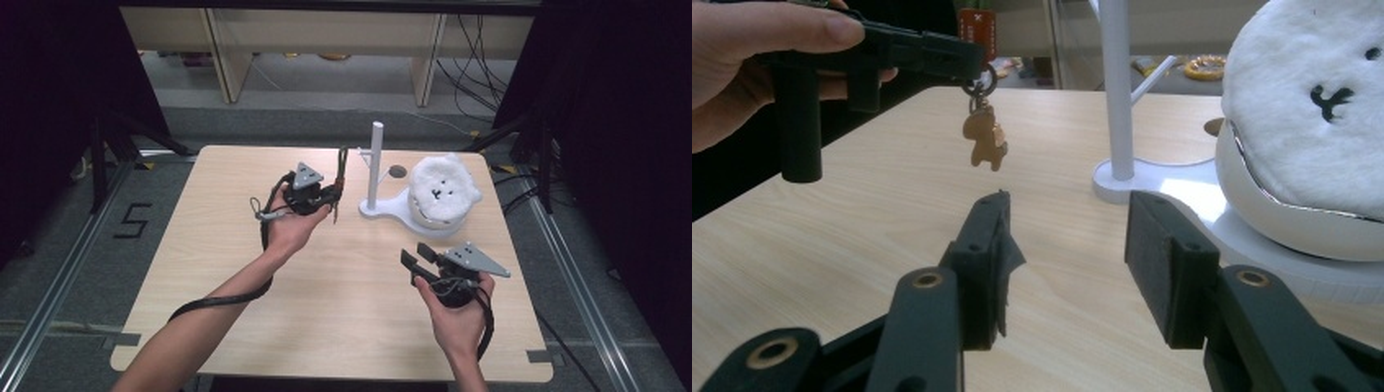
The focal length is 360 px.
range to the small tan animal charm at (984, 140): 25.4cm.
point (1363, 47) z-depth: 18.0cm.
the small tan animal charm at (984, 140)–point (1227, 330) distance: 21.2cm.
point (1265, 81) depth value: 20.3cm.
